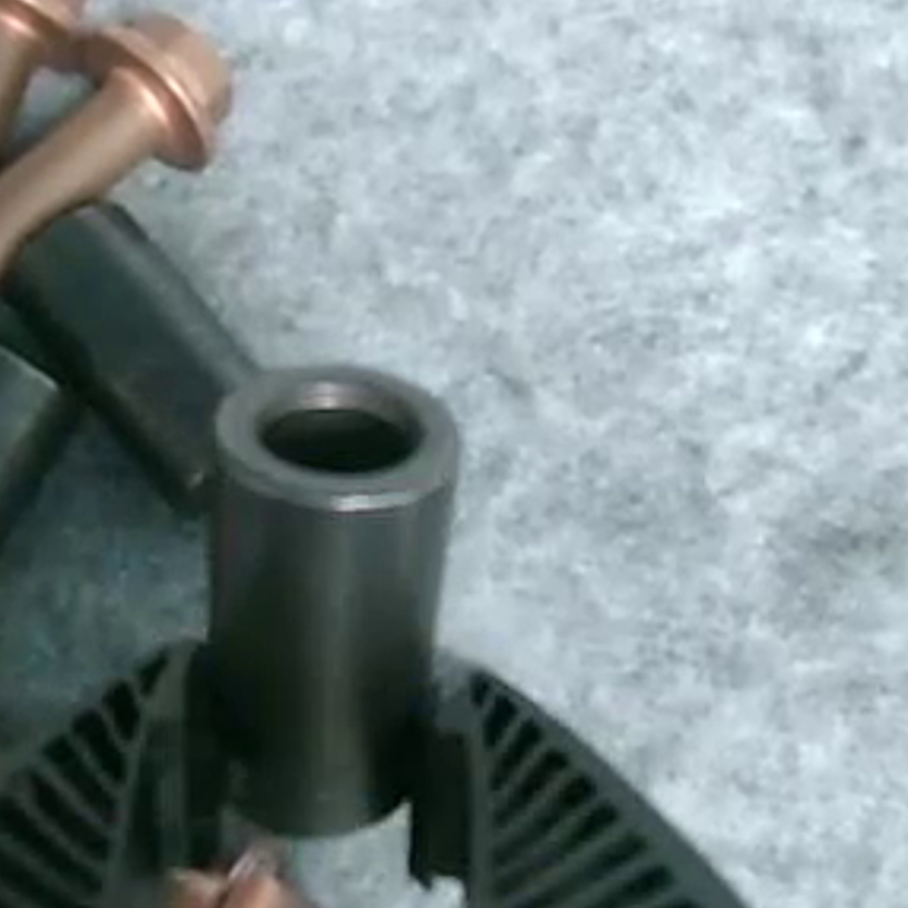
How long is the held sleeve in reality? 4.1 cm.
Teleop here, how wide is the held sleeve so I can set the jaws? 1.8 cm.
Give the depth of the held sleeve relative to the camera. 10.7 cm.
